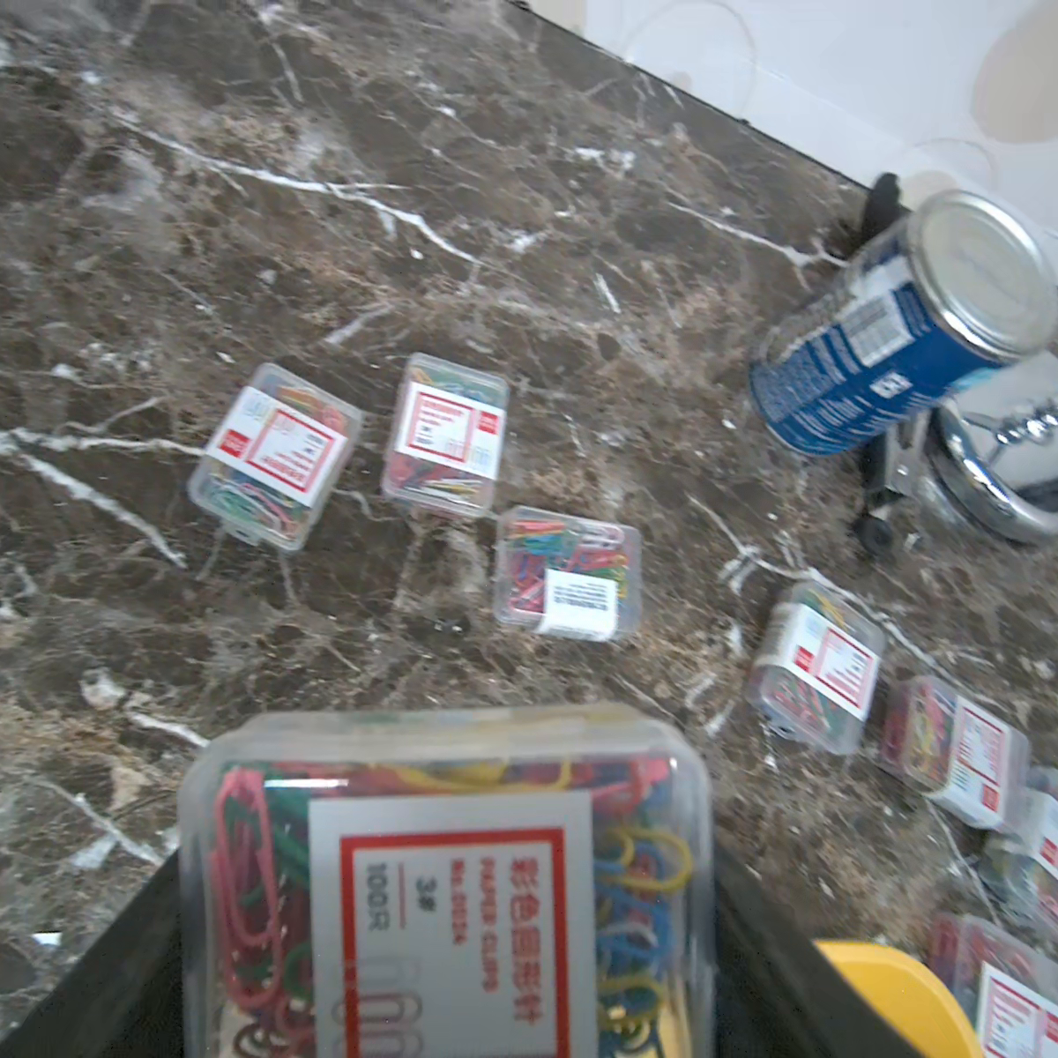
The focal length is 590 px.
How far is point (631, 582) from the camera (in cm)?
28.6
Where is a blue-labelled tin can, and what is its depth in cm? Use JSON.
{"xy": [942, 302], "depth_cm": 26.4}
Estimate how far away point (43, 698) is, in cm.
23.2
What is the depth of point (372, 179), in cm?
34.1
